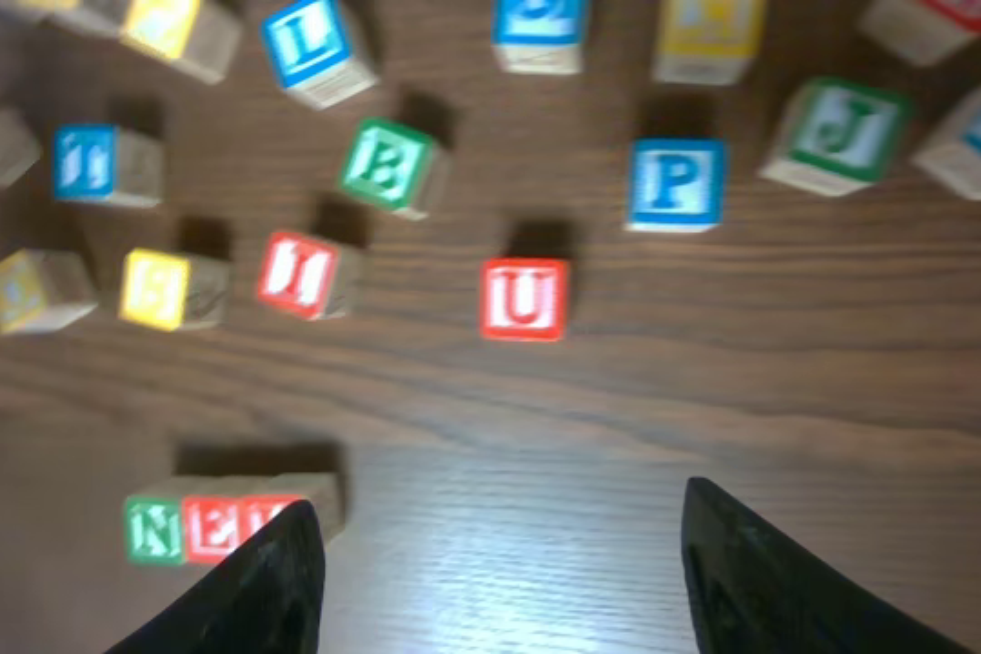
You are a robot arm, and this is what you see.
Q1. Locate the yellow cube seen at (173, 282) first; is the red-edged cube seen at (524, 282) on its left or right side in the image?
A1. right

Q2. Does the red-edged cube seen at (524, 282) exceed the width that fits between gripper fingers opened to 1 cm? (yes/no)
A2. yes

